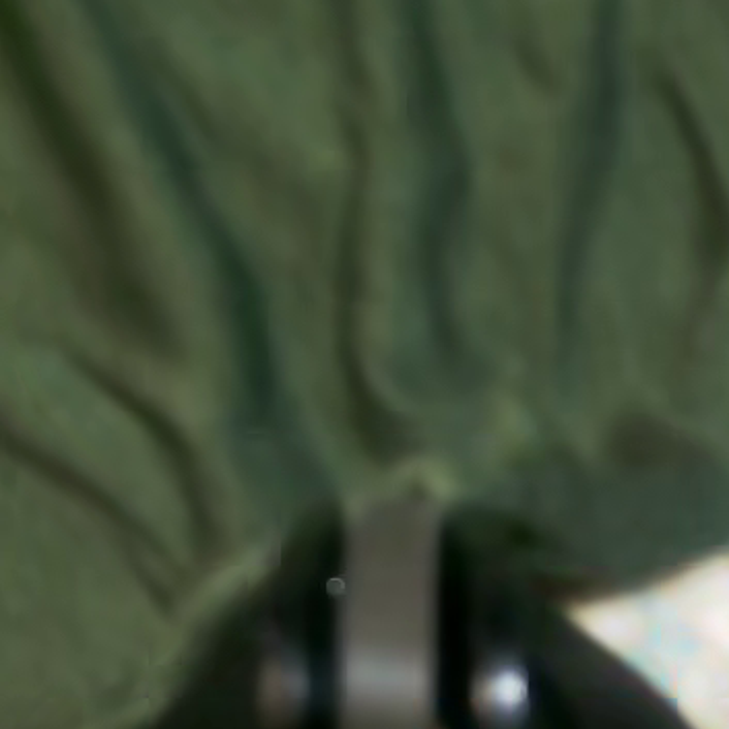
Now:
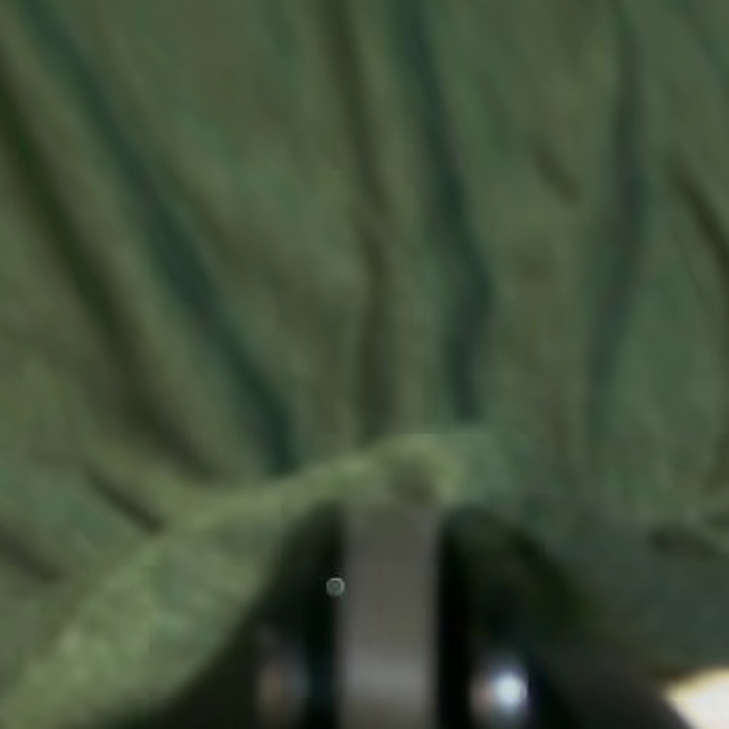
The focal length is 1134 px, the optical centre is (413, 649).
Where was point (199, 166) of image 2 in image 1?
[188, 54]
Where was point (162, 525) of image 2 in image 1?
[141, 404]
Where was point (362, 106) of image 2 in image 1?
out of view
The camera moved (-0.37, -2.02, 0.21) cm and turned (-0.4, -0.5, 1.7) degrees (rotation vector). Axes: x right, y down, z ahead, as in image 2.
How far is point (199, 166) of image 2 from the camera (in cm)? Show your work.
In image 1: (188, 54)
Lens distortion: small
Without the rotation = (188, 54) rotated by (0.4, 0.5, -1.7) degrees = (180, 52)
Disparity in y = 52 - 166 = -114 px
Pixels from centre = 52 - 649 = -597 px
Depth = (focal length * move down - pixels from centre * move ahead) / disparity = (1134 * (-2.02) - (-597) * 0.21) / (-114) = (-2290.68 - (-125.37)) / (-114) = -2165.31 / (-114) = 19.0 cm
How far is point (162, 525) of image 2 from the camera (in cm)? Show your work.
In image 1: (141, 404)
Lens distortion: small
Without the rotation = (141, 404) rotated by (0.4, 0.5, -1.7) degrees = (144, 404)
Disparity in y = 404 - 525 = -121 px
Pixels from centre = 404 - 649 = -245 px
Depth = (focal length * move down - pixels from centre * move ahead) / disparity = (1134 * (-2.02) - (-245) * 0.21) / (-121) = (-2290.68 - (-51.45)) / (-121) = -2239.23 / (-121) = 18.5 cm
